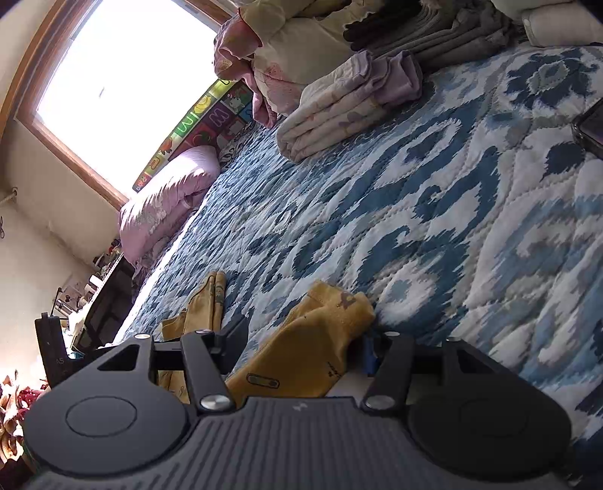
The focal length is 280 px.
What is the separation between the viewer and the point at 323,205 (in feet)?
0.885

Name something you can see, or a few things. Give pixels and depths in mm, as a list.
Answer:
- garment (309,346): 127 mm

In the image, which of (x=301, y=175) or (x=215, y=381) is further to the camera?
(x=301, y=175)

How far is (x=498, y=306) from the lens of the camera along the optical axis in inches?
3.69

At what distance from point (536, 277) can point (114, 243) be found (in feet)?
7.702

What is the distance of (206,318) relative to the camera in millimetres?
289

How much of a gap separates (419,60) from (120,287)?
253.7cm

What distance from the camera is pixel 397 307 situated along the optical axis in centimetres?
13.4

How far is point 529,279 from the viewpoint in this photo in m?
0.087

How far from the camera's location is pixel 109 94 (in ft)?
4.509

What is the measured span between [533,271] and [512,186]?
0.175ft

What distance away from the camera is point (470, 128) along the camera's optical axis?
0.166 m

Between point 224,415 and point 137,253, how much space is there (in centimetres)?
151.9

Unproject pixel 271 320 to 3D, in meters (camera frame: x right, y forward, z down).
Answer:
(-0.021, 0.217, 0.052)

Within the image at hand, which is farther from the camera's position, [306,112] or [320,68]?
[320,68]

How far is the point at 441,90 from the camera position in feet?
0.789

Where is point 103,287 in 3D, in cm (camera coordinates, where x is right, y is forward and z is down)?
(-122.0, 144.5, 20.1)

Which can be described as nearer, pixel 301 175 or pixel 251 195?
pixel 301 175
